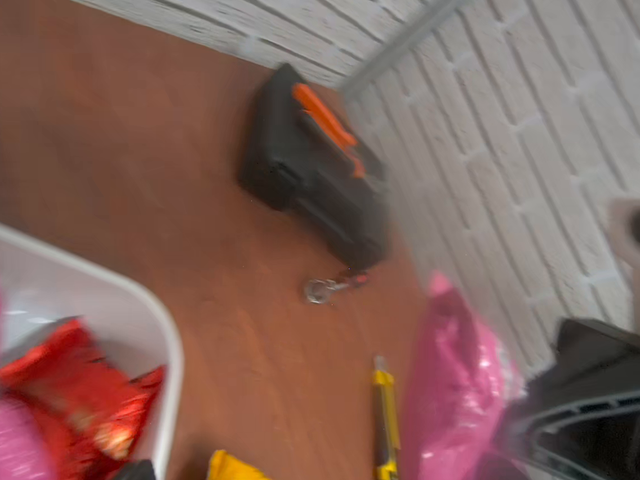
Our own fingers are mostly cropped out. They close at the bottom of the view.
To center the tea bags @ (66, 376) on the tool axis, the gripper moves 5.9 inches to the left and 2.9 inches down.
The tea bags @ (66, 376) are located 7.7 inches from the end effector's fingertips.
